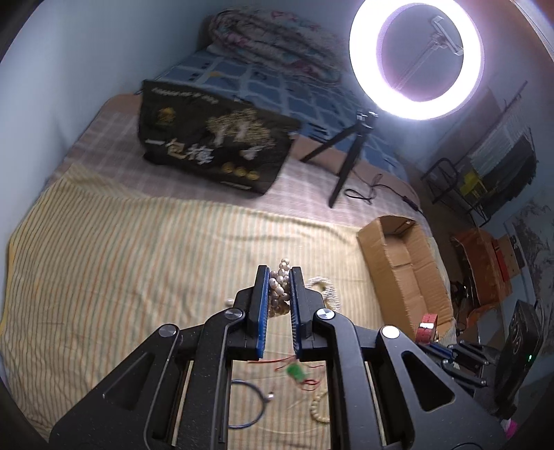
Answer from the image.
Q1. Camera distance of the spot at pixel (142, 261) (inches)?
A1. Looks like 8.8in.

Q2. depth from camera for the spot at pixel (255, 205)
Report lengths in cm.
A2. It's 35.1cm away.

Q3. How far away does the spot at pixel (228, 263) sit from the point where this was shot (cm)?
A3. The depth is 27.5cm.

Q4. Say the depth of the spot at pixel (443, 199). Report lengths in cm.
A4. I'd say 179.2cm.

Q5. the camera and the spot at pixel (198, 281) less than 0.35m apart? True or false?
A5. true

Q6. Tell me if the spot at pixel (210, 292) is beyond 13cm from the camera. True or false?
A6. true

